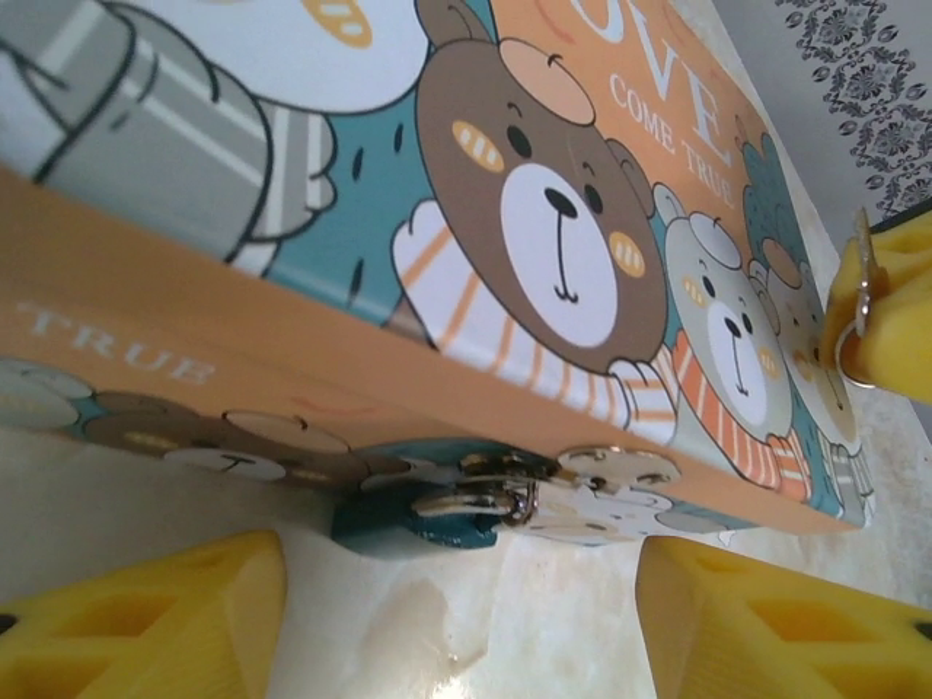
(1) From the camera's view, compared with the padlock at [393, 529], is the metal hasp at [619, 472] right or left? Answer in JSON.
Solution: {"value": "right"}
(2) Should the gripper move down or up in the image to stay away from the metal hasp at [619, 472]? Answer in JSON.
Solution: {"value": "down"}
